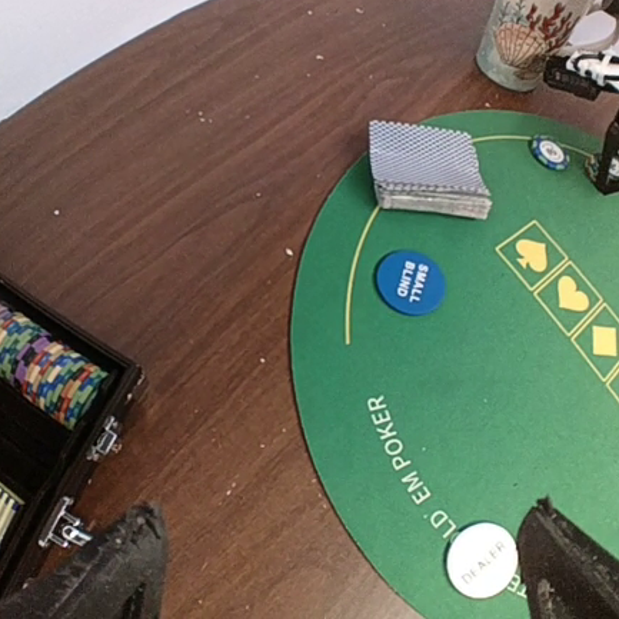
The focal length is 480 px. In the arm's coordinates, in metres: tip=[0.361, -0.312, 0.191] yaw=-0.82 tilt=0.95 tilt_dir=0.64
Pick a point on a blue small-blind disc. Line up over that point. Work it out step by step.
Blue small-blind disc: pixel (408, 276)
Going straight down, the gripper lands at: (297, 534)
Offset right in the image ~ 0.069 m
Offset up in the image ~ 0.168 m
Image right, in the arm's axes = (cos(yaw), sin(yaw)) = (cos(-0.82), sin(-0.82)) = (0.682, -0.731)
Image up, in the arm's axes = (-sin(yaw), cos(yaw)) = (0.731, 0.682)
Move = offset right * image right + offset up * image up = 0.069 * (0.682, -0.731) + 0.168 * (0.731, 0.682) = (0.170, 0.064) m
New position = tip + move = (0.361, -0.312) + (0.170, 0.064) = (0.531, -0.248) m
Length of the move = sqrt(0.170**2 + 0.064**2) = 0.182 m
Lined up already (within 0.02 m)? 0.182 >= 0.02, so no
